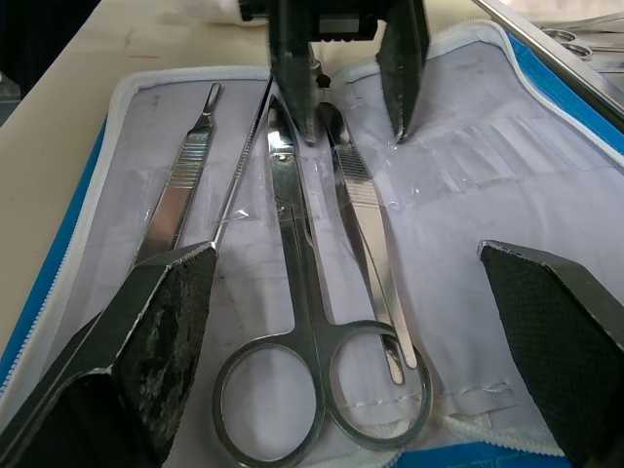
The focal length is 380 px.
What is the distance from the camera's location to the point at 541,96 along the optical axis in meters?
0.14

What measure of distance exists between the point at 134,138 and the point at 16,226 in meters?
0.05

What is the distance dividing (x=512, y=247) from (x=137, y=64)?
0.611 feet

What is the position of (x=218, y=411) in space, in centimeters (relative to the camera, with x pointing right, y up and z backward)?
(-1.9, -3.7, -7.9)

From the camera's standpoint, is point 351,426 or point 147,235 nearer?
point 351,426

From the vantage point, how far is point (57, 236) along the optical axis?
10.9 cm

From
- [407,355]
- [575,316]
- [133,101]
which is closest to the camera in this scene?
[575,316]

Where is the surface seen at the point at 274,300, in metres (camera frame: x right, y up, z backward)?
(-0.010, -0.018, -0.099)

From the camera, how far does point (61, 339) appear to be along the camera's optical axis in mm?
86

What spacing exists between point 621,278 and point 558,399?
4.4 centimetres

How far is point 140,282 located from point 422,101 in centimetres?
12.0

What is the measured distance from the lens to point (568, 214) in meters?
0.11

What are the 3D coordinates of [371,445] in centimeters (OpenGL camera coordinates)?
(1.2, -4.3, -7.6)

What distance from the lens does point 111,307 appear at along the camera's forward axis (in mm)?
64

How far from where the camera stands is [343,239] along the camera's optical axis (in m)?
0.11

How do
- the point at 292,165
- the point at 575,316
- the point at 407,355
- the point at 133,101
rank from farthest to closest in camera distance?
the point at 133,101
the point at 292,165
the point at 407,355
the point at 575,316

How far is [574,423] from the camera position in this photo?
2.51 inches

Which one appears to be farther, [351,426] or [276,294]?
[276,294]

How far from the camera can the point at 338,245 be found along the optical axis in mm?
107

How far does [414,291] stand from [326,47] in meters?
0.14

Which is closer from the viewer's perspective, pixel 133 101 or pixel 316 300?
pixel 316 300

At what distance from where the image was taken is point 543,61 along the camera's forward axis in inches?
6.36

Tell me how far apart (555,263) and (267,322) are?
64 mm
